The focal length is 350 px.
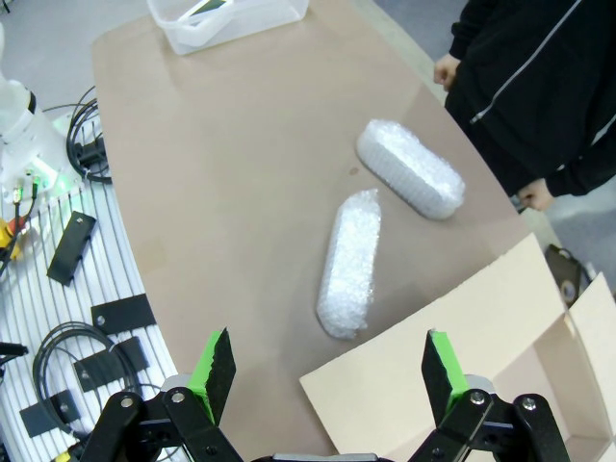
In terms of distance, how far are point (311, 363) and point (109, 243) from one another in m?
0.46

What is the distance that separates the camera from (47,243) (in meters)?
0.60

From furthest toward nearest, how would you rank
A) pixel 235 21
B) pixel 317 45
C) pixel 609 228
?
1. pixel 609 228
2. pixel 317 45
3. pixel 235 21

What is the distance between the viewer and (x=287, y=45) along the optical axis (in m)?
0.62

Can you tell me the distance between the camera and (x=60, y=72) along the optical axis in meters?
1.66

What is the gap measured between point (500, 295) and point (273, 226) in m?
0.31

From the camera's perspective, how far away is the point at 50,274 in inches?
22.01

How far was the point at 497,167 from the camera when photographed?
2.227 feet

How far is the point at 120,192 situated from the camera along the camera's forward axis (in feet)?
1.62

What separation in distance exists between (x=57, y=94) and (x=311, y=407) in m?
2.22

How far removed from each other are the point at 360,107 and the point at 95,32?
233.3 centimetres

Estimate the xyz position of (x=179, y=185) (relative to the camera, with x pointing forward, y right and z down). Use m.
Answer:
(0.505, -0.197, -0.081)

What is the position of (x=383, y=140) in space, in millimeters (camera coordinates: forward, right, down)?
(471, 106, -139)

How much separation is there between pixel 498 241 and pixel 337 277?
1.015 ft

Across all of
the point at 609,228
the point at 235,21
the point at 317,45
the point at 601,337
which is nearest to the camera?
the point at 601,337

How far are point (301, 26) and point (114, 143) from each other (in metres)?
0.45

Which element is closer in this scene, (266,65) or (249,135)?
(249,135)

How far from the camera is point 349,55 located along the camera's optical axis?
0.63m

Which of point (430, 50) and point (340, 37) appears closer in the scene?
point (340, 37)

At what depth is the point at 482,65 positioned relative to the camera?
590 millimetres

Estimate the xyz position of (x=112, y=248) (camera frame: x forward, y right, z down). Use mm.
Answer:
(609, -383, 20)

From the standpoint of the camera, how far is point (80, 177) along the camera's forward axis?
2.093 feet
